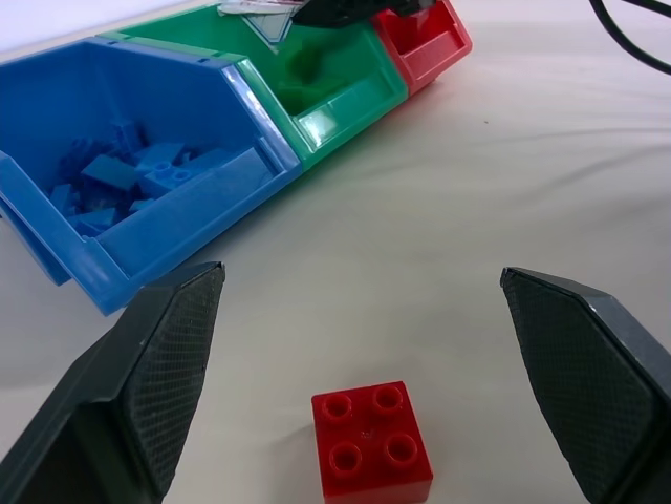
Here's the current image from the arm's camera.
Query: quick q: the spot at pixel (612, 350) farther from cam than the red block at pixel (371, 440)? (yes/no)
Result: No.
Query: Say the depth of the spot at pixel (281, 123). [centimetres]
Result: Approximately 22.7 cm.
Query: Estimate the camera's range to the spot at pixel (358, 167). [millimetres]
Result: Approximately 282 mm.
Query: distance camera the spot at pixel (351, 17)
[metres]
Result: Approximately 0.288 m.
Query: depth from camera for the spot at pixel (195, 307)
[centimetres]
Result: Approximately 8.3 cm.
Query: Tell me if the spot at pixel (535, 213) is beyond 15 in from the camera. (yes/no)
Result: No.
